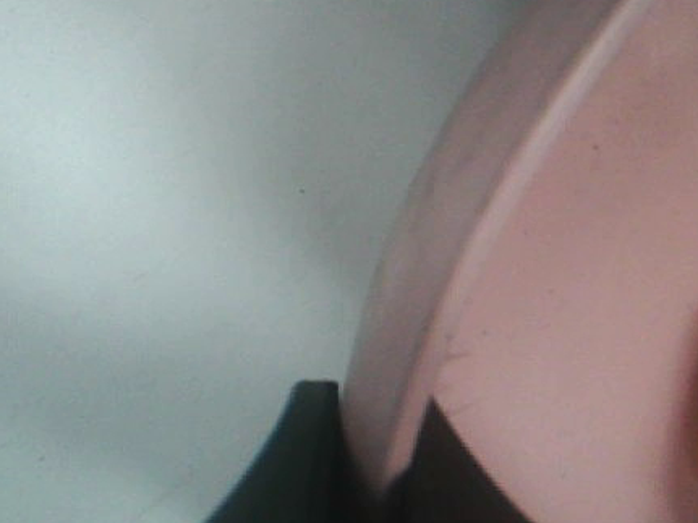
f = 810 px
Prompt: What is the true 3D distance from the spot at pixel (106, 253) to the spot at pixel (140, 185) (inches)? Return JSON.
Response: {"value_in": 0.7}

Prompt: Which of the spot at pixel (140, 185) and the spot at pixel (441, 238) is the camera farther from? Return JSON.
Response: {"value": "spot at pixel (140, 185)"}

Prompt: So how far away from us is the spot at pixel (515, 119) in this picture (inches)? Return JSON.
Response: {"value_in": 3.4}

